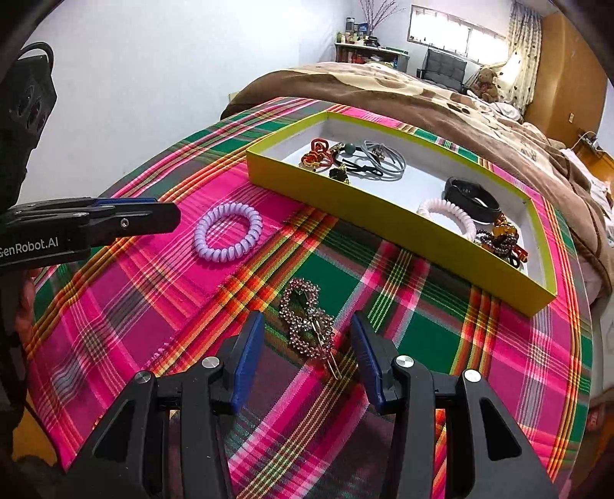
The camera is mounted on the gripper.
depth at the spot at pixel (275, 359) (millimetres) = 115
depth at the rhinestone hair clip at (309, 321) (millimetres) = 128
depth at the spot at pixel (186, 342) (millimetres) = 117
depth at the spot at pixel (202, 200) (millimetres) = 192
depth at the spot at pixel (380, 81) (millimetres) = 722
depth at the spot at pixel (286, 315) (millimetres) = 130
